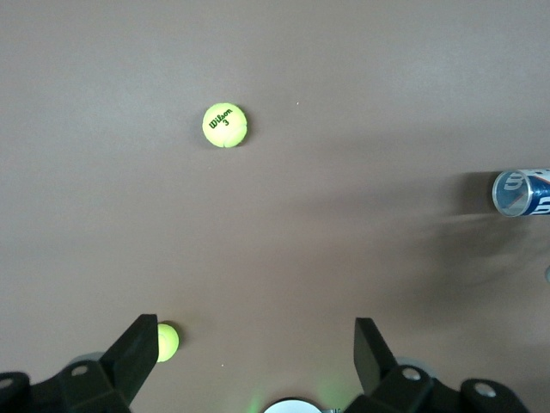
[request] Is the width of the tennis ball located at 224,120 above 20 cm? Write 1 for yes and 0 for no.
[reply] 0
